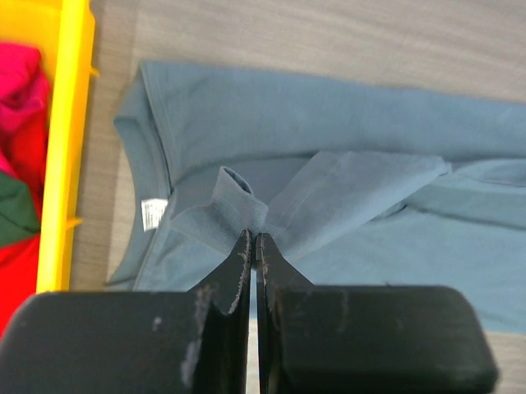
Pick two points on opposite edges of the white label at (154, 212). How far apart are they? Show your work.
Actual size ~ 2.7 cm
Endpoints: (154, 199), (154, 228)
Apparent size = 228 - 199 = 29 px
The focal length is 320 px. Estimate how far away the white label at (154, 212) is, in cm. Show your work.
Distance = focal length * actual size / apparent size = 320 * 2.7 / 29 = 29.8 cm
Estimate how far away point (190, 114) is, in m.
0.287
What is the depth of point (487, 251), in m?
0.344
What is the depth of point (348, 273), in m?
0.327
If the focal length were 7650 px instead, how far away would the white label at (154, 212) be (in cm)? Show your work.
Distance = focal length * actual size / apparent size = 7650 * 2.7 / 29 = 712.2 cm
